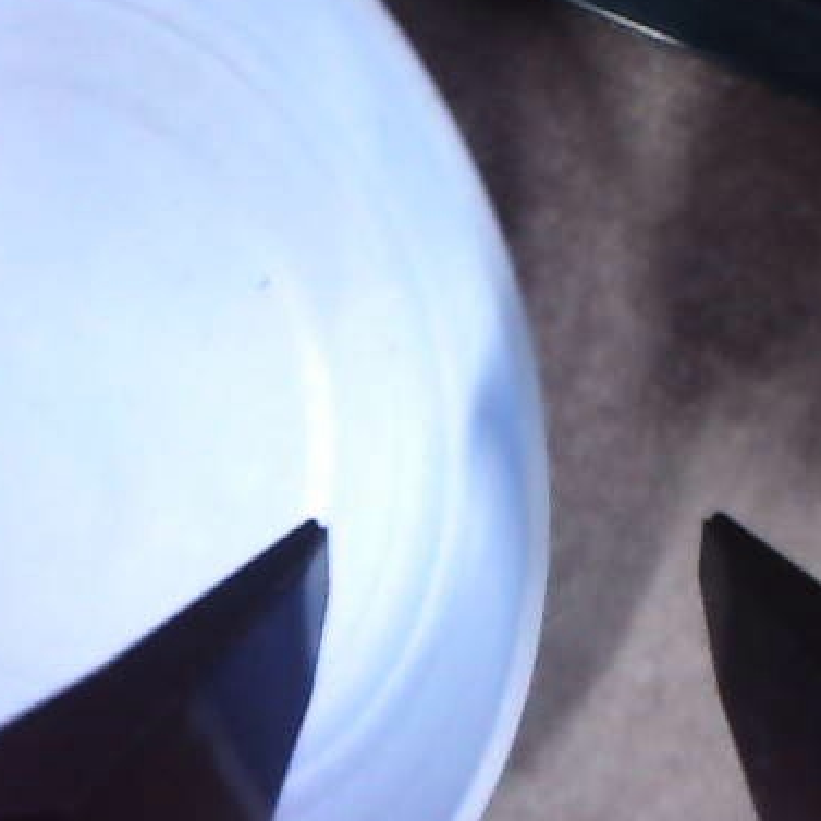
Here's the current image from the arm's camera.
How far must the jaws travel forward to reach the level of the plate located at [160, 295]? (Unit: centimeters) 4.7 centimeters.
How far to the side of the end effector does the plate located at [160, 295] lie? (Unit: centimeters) Left: 5.8 centimeters.
